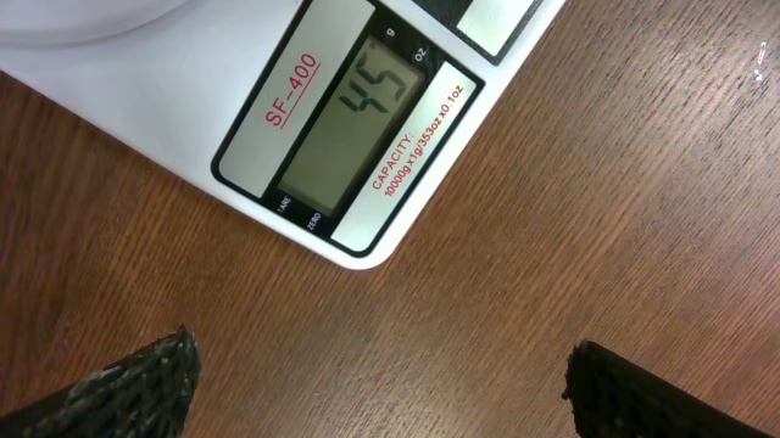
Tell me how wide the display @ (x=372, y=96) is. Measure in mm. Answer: Around 19 mm
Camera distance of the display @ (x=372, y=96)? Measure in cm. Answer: Around 11.7 cm
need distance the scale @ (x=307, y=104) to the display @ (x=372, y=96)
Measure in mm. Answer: Around 19 mm
